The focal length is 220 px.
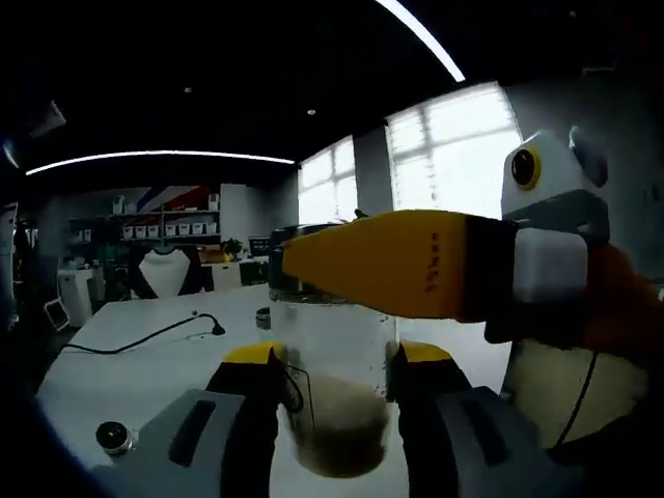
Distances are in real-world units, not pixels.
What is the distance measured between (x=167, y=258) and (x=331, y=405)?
4.169ft

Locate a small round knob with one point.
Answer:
(114, 437)

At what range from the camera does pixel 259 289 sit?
3.421ft

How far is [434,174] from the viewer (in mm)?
2239

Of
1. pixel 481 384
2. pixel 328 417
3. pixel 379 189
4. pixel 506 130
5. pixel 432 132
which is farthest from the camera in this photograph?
pixel 379 189

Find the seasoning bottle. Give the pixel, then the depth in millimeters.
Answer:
[334,399], 72 millimeters

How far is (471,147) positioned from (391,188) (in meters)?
1.140

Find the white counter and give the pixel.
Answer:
[156, 363]

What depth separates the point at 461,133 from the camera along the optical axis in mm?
1896

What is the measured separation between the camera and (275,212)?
5169mm

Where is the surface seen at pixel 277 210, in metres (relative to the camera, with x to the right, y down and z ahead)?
(-1.477, -0.893, 5.097)

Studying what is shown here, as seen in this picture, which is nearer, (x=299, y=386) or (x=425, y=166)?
(x=299, y=386)

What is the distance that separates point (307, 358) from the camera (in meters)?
0.074

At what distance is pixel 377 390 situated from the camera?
75 millimetres

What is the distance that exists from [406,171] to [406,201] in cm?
38.7

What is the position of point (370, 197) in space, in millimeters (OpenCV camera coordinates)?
(444, -675, 2914)

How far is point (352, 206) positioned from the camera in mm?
3280

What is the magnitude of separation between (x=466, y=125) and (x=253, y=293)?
2549mm

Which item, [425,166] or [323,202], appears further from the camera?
[323,202]

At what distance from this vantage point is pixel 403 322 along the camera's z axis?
21.99 inches

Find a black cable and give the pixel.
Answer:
(146,338)
